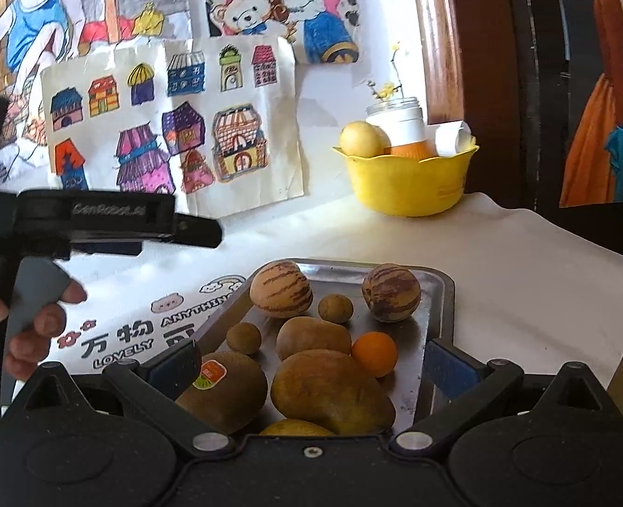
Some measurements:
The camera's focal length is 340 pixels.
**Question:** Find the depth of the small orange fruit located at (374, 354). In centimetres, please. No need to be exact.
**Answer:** The photo places the small orange fruit located at (374, 354) at a depth of 23 cm.

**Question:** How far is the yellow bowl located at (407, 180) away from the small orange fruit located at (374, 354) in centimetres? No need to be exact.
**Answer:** Measured in 3D, the distance from the yellow bowl located at (407, 180) to the small orange fruit located at (374, 354) is 27 cm.

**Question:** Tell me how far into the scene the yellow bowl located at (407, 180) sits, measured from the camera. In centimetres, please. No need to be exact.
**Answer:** The depth of the yellow bowl located at (407, 180) is 43 cm.

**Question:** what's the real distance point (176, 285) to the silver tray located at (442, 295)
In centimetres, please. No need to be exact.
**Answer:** The direct distance between point (176, 285) and the silver tray located at (442, 295) works out to 29 cm.

